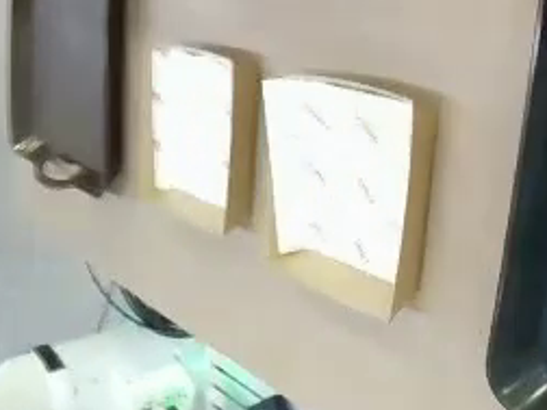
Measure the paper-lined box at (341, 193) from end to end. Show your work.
Real size ≈ 15.0 cm
Opposite edges: (332, 295), (351, 84)
Apparent size = √((351 − 332)² + (295 − 84)²) = 212 px
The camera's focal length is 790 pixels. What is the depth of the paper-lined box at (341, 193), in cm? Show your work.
Distance = focal length × real size / apparent size = 790 × 15.0 / 212 = 55.9 cm
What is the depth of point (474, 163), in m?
0.461
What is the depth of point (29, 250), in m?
3.225
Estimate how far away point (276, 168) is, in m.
0.555
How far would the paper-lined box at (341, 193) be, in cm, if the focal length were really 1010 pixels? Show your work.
Distance = focal length × real size / apparent size = 1010 × 15.0 / 212 = 71.5 cm
